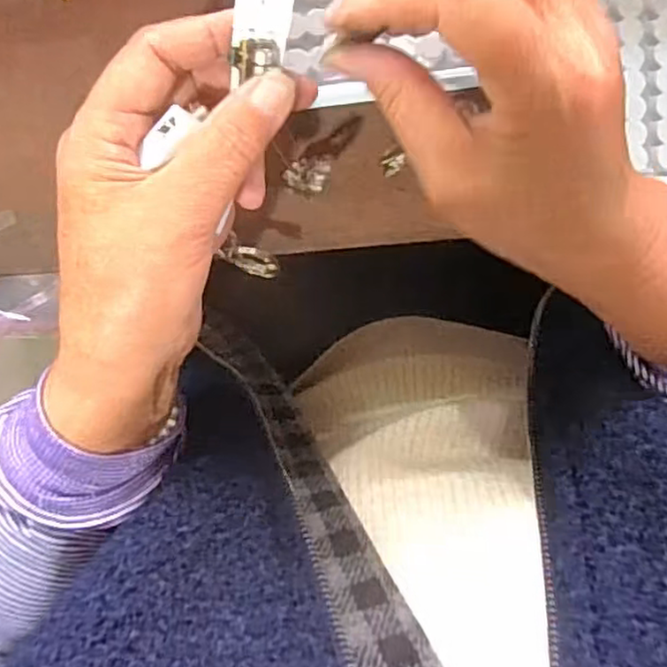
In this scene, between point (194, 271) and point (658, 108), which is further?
point (658, 108)

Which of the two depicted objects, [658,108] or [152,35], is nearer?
[152,35]

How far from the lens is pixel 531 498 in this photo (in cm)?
28.7

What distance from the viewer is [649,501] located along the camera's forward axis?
249mm

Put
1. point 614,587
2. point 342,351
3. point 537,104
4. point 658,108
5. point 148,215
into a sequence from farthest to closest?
1. point 342,351
2. point 658,108
3. point 614,587
4. point 148,215
5. point 537,104

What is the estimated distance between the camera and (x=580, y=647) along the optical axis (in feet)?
0.766

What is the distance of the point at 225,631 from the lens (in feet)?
0.769

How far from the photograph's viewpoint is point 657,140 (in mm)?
304

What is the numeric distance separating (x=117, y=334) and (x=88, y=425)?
4.1 centimetres

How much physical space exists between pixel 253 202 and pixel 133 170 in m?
0.047

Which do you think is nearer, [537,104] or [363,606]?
[537,104]

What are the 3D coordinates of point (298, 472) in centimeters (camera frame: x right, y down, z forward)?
(-1.7, 5.7, 30.9)

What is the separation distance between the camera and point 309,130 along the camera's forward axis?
0.298 m

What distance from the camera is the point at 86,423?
247 mm

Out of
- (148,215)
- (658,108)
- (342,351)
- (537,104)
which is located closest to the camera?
(537,104)

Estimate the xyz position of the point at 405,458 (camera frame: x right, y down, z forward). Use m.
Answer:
(0.032, 0.054, 0.327)

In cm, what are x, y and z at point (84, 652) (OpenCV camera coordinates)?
(-7.6, 9.3, 21.9)

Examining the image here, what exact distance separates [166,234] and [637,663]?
19.3 cm

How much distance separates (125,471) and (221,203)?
0.377 ft

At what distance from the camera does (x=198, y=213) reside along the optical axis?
0.221 m

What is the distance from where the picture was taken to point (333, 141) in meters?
0.301

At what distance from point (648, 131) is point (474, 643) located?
0.225 m

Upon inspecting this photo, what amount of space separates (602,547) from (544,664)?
42mm
